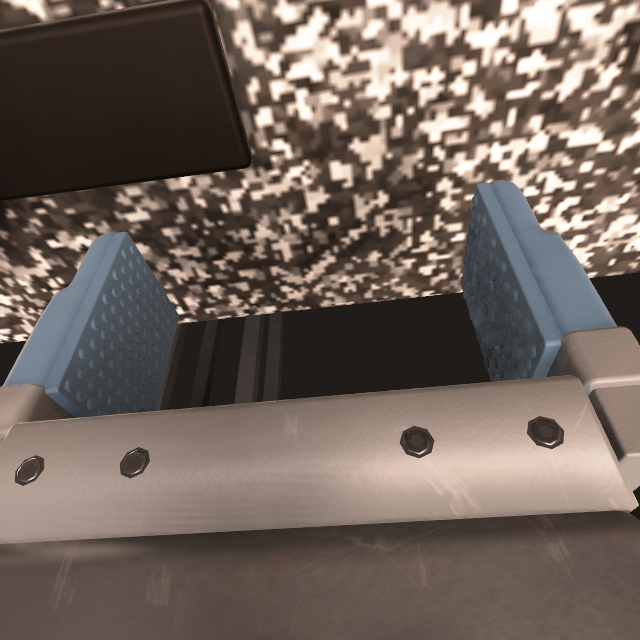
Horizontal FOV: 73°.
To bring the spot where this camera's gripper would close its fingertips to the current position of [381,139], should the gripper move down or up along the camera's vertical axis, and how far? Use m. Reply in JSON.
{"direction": "up", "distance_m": 0.045}

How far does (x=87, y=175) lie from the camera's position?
15.1cm

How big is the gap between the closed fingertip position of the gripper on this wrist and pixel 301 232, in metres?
0.055

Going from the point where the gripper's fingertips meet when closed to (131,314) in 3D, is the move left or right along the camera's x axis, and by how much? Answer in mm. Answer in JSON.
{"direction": "left", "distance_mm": 47}

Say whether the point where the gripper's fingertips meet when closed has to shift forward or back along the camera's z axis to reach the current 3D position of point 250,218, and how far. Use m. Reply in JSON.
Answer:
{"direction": "forward", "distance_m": 0.045}

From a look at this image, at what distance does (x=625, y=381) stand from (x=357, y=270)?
0.137 m

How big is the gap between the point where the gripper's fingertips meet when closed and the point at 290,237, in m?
0.056

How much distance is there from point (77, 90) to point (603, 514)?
16.2cm

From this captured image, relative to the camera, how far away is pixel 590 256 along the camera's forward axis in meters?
0.194

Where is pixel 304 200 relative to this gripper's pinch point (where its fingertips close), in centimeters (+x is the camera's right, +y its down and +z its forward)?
(-0.2, -2.9, 3.9)

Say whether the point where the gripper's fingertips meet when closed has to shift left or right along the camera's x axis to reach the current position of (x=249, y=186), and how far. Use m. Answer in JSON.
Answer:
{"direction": "left", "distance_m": 0.023}

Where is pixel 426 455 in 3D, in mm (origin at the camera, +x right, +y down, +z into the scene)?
(15, 19, 60)

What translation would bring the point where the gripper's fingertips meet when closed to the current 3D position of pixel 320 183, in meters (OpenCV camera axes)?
(0.005, -0.034, 0.033)

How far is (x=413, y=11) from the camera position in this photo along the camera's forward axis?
0.122 m

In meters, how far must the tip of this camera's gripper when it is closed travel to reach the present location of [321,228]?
0.054

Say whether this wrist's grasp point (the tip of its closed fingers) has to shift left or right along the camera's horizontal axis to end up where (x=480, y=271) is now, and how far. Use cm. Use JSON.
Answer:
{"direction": "right", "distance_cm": 4.7}

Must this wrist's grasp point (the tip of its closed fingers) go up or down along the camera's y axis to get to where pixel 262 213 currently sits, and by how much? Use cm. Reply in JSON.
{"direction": "up", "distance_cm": 2.5}

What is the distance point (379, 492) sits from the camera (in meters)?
0.058

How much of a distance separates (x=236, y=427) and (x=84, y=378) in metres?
0.048

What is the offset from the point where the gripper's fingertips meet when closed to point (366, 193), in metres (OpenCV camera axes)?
(0.022, -0.031, 0.037)
